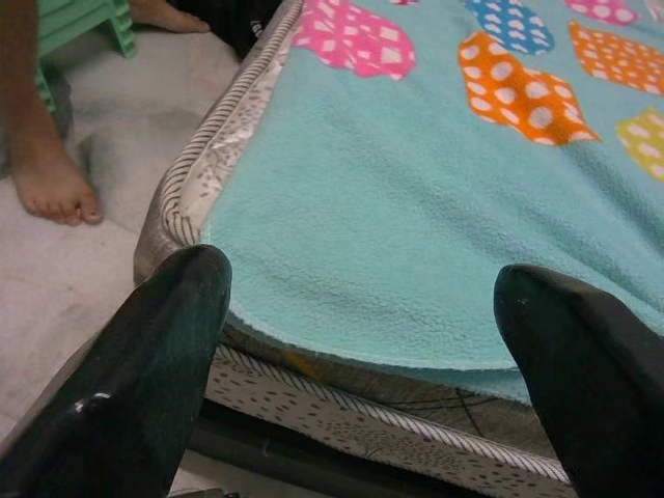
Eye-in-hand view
please estimate depth for the point at [620, 206]
(A) 0.094 meters (B) 0.313 meters (C) 0.171 meters
Answer: B
Is the point at [211, 234] in front of the point at [165, 381], as seen from the camera?
(A) No (B) Yes
Answer: A
I need to know which is nearer the camera, the point at [312, 459] or the point at [543, 205].
(A) the point at [543, 205] (B) the point at [312, 459]
Answer: A
Give me the depth of the point at [643, 35].
(A) 0.294 meters (B) 0.561 meters
Answer: B
What's the distance to the point at [134, 93] from the camera position?
(A) 0.358 meters (B) 0.233 meters (C) 0.844 meters (D) 0.549 meters
Answer: C
